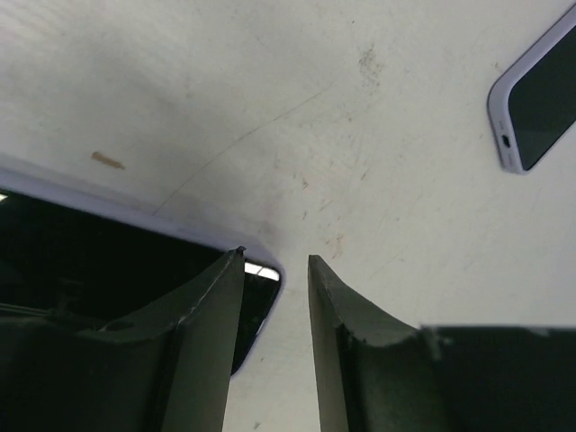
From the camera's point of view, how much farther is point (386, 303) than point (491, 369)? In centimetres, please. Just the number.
21.5
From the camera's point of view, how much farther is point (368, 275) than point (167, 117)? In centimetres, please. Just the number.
8.7
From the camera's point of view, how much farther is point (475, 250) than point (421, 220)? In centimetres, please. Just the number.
4.4
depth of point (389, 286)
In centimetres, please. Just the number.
24.1
